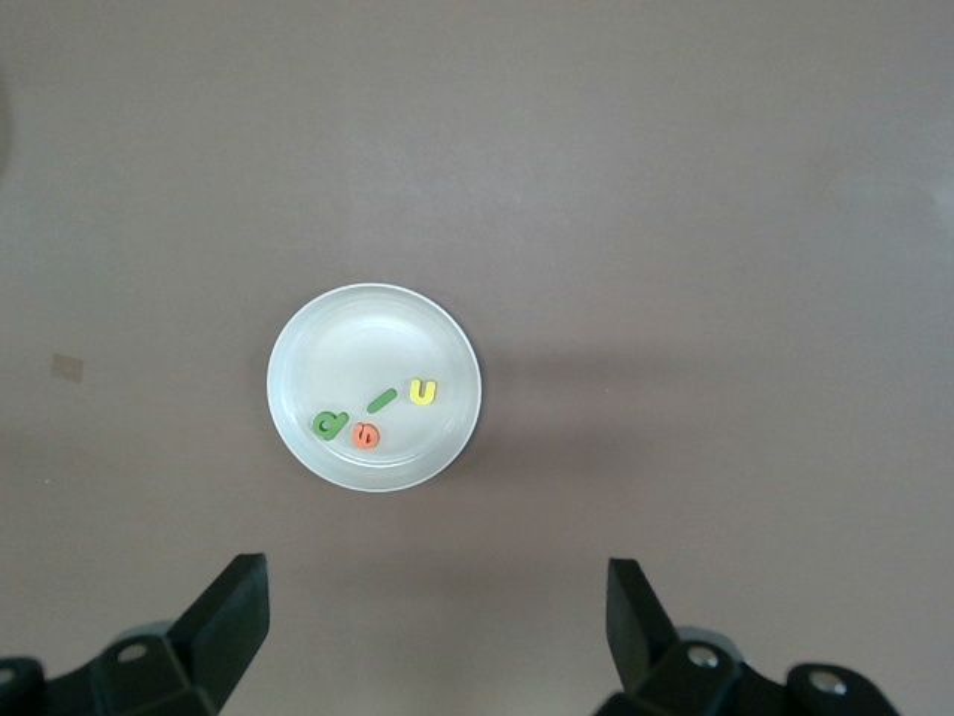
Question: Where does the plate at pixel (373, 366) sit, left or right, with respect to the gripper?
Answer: left

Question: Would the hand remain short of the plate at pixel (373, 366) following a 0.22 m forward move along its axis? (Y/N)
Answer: Y

